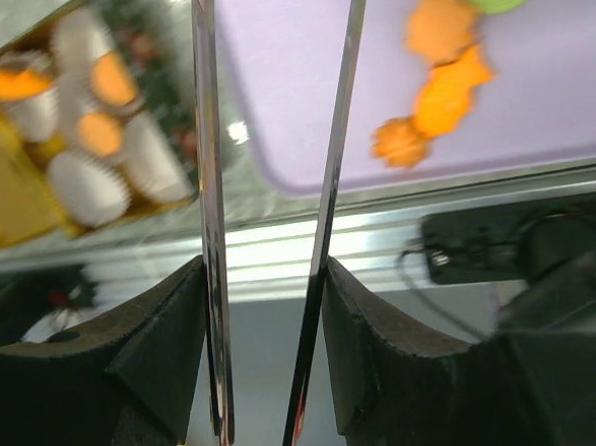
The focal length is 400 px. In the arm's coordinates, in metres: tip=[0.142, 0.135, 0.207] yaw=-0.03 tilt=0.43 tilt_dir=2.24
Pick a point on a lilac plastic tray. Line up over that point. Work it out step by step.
Lilac plastic tray: at (531, 118)
Spot straight below the gripper: (264, 266)
Gap right in the image ≈ 0.129 m
Gap up in the image ≈ 0.007 m
Image right, in the arm's axes = (cos(yaw), sin(yaw)) = (cos(-0.03), sin(-0.03)) = (1.000, -0.030)
Image up, in the arm's axes = (-sin(yaw), cos(yaw)) = (0.030, 1.000)
Move = gap right × image right + gap up × image up = 0.129 × (1.000, -0.030) + 0.007 × (0.030, 1.000) = (0.129, 0.003) m
Goal = tip + move = (0.142, 0.135) + (0.129, 0.003) = (0.271, 0.138) m
Distance to move = √(0.129² + 0.003²) = 0.129 m
Lined up already (within 0.02 m)? 0.129 ≥ 0.02, so no
